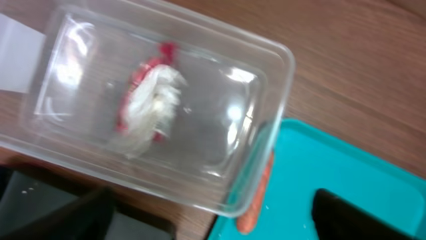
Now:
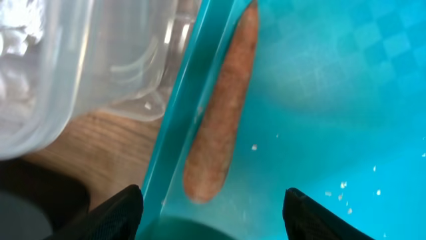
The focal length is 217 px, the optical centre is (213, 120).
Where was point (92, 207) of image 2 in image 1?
[176, 238]
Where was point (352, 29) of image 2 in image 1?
[308, 160]
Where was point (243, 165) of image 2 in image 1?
[262, 215]
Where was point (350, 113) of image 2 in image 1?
[308, 194]
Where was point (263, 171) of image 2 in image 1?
[270, 219]
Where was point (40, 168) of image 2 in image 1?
[150, 214]
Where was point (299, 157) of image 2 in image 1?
[287, 212]
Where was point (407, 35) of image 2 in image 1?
[328, 165]
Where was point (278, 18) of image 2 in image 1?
[281, 153]
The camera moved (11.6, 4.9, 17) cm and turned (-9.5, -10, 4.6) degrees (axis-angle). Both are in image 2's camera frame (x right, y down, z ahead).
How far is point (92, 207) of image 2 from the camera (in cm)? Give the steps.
Same point in image 1: (176, 238)
Lens distortion: small
Without the rotation = (176, 238) rotated by (9.5, 10, -4.6) degrees = (223, 195)
Disparity in x = 223 - 92 = 131 px
Pixels from centre = 223 - 213 = 10 px
Depth = (focal length × move right - pixels from centre × move ahead) / disparity = (217 × 11.6 - 10 × 17) / 131 = (2517.2 - 170) / 131 = 2347.2 / 131 = 17.9 cm
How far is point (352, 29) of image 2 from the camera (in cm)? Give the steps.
Same point in image 1: (308, 160)
Lens distortion: small
Without the rotation = (308, 160) rotated by (9.5, 10, -4.6) degrees = (357, 116)
Disparity in y = 116 - 29 = 87 px
Pixels from centre = 116 - 120 = -4 px
Depth = (focal length × move down - pixels from centre × move ahead) / disparity = (217 × 4.9 - (-4) × 17) / 87 = (1063.3 - (-68)) / 87 = 1131.3 / 87 = 13.0 cm
